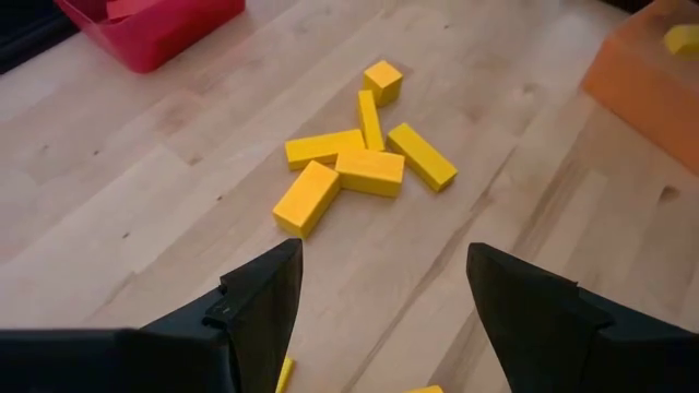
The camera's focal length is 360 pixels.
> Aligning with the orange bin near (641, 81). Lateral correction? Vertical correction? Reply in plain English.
11.1 in right and 1.9 in up.
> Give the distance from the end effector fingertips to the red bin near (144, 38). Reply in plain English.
Something like 15.4 in.
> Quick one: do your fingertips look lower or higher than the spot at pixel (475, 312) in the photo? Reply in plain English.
In the photo, the fingertips appear higher than the spot at pixel (475, 312).
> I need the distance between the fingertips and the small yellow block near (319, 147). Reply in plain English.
Estimated at 9.5 in.
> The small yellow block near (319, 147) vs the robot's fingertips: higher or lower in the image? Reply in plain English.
The small yellow block near (319, 147) is higher in the image.
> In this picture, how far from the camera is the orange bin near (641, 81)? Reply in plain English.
About 14.0 in.
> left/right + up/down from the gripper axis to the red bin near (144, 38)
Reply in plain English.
Go 9.0 in left and 3.5 in up.
